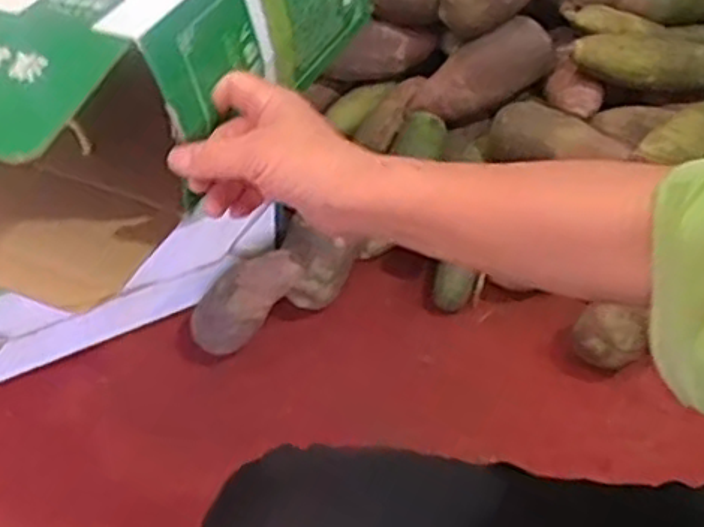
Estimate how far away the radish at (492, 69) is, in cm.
98.8
